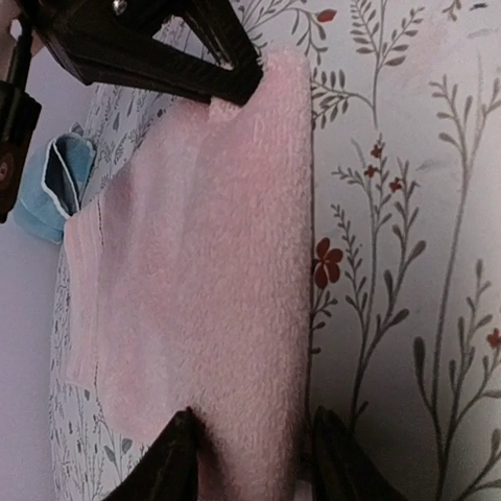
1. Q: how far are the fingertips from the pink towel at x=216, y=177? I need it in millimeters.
From the fingertips, the distance to the pink towel at x=216, y=177 comes to 84 millimetres.
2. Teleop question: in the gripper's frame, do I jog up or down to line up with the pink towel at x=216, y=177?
In gripper coordinates, pointing straight at the pink towel at x=216, y=177 requires the gripper to move up.
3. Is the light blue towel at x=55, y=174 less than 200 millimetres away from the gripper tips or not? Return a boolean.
False
